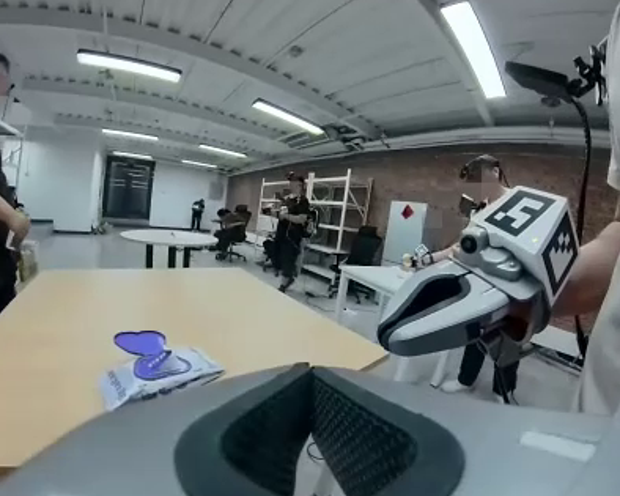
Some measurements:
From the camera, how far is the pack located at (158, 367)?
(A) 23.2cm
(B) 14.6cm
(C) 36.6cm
(C)
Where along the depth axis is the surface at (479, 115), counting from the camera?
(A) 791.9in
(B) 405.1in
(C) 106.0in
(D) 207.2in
(C)
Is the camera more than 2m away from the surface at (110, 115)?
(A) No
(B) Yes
(B)
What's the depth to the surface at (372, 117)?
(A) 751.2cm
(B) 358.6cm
(B)
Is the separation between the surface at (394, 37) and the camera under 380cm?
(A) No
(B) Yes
(B)
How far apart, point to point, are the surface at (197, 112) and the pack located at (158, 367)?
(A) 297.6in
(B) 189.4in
(B)
